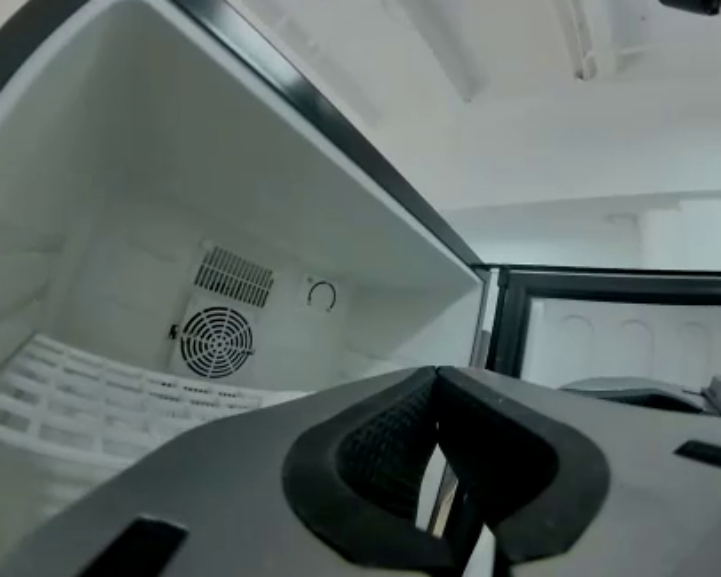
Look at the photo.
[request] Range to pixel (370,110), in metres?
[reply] It's 3.397 metres away.
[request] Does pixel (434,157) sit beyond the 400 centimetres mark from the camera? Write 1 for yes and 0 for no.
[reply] 0
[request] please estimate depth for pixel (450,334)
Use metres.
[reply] Pixel (450,334) sits about 0.363 metres away.
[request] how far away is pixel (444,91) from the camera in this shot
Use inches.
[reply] Its depth is about 103.7 inches.
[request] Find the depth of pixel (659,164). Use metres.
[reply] The camera is 1.199 metres from pixel (659,164).
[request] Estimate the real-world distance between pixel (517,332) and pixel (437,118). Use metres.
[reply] It comes to 3.565 metres.
